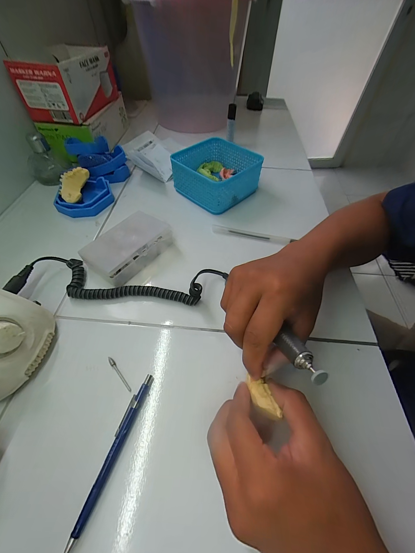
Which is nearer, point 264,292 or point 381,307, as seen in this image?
point 264,292

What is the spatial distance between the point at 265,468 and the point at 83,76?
623 mm

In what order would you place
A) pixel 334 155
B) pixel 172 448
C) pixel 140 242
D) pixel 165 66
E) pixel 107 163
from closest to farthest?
pixel 172 448 → pixel 140 242 → pixel 107 163 → pixel 165 66 → pixel 334 155

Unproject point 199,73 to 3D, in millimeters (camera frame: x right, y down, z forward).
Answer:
(-20, -536, 586)

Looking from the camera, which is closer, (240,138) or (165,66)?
(165,66)

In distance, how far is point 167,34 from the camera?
468mm

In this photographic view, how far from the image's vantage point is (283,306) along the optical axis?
177mm

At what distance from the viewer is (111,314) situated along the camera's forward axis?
29.1cm

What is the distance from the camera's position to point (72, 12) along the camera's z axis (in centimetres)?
60.2

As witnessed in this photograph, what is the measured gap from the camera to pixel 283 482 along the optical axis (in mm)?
133

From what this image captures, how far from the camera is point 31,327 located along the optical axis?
0.762 ft

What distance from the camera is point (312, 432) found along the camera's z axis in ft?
0.527

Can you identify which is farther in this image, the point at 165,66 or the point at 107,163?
the point at 165,66

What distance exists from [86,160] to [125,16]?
504 millimetres

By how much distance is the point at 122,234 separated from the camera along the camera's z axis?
0.321 metres

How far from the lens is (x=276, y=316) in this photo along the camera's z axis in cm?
17.7

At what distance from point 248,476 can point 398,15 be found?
237.3 centimetres

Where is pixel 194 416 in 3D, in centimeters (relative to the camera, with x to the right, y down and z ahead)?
(-1.3, 13.7, 21.7)

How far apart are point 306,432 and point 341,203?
2.044m

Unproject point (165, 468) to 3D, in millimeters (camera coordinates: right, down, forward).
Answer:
(-37, 171, 197)

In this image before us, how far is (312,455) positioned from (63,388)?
0.860 ft

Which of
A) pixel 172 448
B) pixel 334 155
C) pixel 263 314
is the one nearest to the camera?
pixel 263 314

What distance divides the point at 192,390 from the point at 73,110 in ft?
1.700
